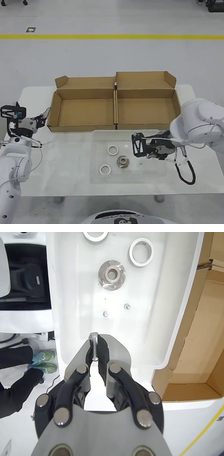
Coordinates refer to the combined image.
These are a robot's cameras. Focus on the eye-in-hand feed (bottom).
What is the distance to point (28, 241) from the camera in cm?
40.9

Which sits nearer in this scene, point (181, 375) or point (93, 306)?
point (93, 306)

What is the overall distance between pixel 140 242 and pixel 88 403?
460 millimetres

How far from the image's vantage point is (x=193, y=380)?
1.213 ft

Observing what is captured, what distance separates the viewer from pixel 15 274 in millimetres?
492

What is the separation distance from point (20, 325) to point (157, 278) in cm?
69.3

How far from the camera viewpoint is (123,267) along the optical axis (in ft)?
0.703

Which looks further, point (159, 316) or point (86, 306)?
point (159, 316)

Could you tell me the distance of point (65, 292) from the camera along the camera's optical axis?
229mm

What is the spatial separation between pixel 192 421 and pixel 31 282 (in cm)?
267.8

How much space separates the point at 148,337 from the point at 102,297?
153mm

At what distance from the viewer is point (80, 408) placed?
0.204ft

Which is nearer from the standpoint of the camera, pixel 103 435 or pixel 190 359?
pixel 103 435

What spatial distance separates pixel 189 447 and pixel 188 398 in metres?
3.150

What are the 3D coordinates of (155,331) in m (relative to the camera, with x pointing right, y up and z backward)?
(0.108, 0.033, -0.285)

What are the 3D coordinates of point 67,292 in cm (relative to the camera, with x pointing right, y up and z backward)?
(-9.9, 11.1, -23.0)

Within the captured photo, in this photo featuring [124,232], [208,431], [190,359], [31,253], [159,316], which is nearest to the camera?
[124,232]

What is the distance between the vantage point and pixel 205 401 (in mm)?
431

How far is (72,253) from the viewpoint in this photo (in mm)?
202

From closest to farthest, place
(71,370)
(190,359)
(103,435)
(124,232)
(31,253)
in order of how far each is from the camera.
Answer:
(103,435), (71,370), (124,232), (190,359), (31,253)

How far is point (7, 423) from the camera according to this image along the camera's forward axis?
57.26 inches

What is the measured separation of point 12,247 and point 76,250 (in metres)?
0.496

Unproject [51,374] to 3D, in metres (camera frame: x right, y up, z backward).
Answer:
(-0.653, -0.332, -1.125)
